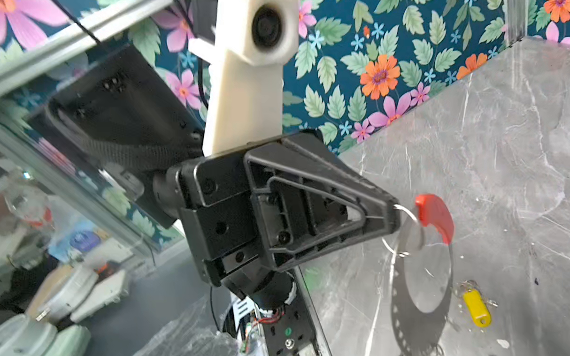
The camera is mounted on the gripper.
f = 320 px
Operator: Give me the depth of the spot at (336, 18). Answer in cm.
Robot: 66.5 centimeters
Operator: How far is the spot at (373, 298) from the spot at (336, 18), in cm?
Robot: 52.5 centimeters
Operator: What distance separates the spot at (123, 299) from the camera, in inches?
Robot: 28.8 inches
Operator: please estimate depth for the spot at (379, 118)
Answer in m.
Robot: 0.784 meters
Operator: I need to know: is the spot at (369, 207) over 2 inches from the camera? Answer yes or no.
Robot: yes
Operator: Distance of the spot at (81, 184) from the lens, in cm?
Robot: 70.4 centimeters
